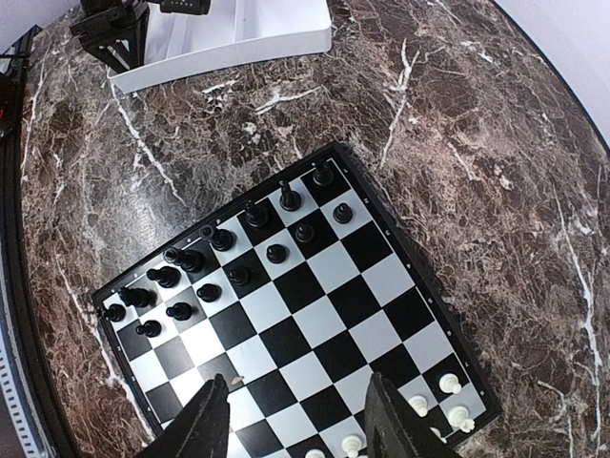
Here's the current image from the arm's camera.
Where is the black pawn @ (168, 276) left-right relative to the gripper fingers, and how far in millimeters? Number only. Use signs: + is right. Answer: -109
closer to the fingers: the board @ (297, 339) or the white tray @ (242, 32) Answer: board
What is the forward (approach-axis) distance from the jaw tips to the black pawn @ (168, 276) in millimeters? Number only. Answer: 156
